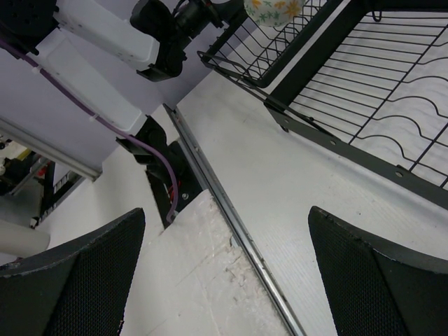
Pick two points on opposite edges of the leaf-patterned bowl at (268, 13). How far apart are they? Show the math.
Actual size ≈ 10.1 cm
Edge pixels: (247, 13), (299, 13)
Size in the image = 299 - 247 = 52 px
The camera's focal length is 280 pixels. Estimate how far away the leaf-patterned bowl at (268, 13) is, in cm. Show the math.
Distance = focal length * actual size / size in the image = 280 * 10.1 / 52 = 54.4 cm
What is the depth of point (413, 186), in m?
0.309
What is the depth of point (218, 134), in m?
0.617
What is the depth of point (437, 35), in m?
0.406
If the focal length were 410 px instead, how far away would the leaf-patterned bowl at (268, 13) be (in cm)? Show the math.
Distance = focal length * actual size / size in the image = 410 * 10.1 / 52 = 79.6 cm
